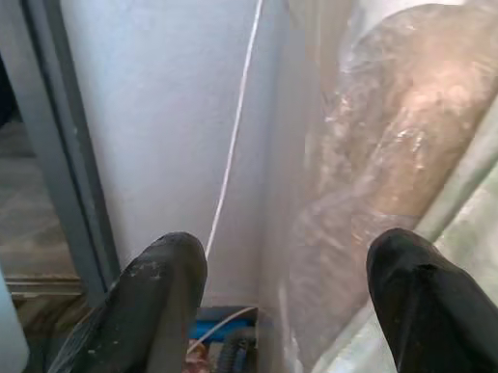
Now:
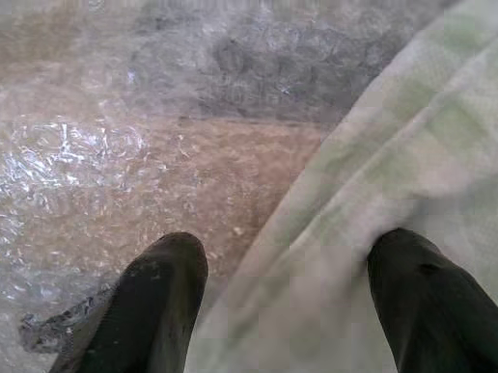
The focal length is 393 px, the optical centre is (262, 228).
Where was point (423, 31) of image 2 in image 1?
out of view
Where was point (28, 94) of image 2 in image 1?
out of view
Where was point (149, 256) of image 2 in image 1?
on the gripper
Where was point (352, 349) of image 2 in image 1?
out of view
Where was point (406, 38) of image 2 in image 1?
out of view
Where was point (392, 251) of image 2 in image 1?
on the gripper
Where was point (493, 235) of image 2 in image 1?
out of view
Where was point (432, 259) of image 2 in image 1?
on the gripper
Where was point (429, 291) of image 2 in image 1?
on the gripper
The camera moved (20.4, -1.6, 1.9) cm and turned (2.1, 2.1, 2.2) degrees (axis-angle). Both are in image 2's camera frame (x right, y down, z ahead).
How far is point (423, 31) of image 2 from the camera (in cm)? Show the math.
In image 1: out of view, so can't triangulate
Depth by eye: about 11.0 cm
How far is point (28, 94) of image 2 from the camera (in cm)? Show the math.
In image 1: out of view, so can't triangulate
Depth by eye: about 11.5 cm
